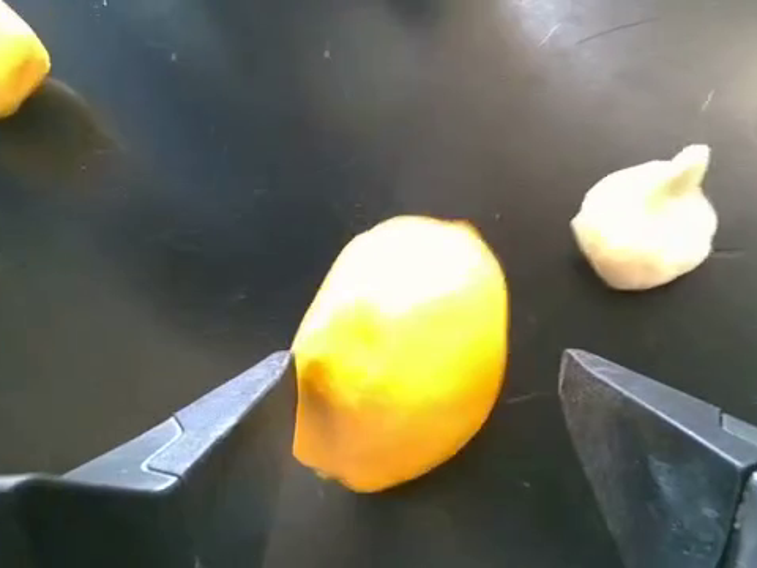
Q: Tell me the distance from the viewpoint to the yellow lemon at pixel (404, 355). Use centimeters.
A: It's 10.9 cm away.
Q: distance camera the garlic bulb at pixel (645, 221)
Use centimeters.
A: The garlic bulb at pixel (645, 221) sits about 13.0 cm away.
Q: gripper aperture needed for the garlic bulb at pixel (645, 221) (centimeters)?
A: Just about 3.6 cm.
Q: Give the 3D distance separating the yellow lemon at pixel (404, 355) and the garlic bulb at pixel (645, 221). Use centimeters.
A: Approximately 7.3 cm.
